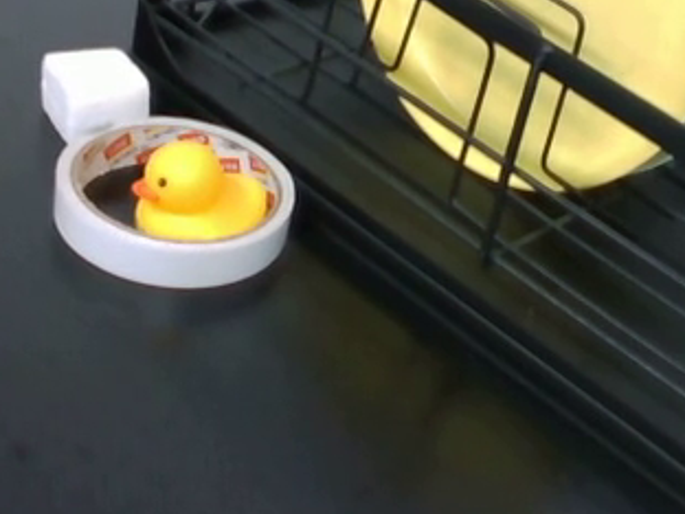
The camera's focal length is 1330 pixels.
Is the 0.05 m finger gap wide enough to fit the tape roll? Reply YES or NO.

NO

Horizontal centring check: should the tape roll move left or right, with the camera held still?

Right

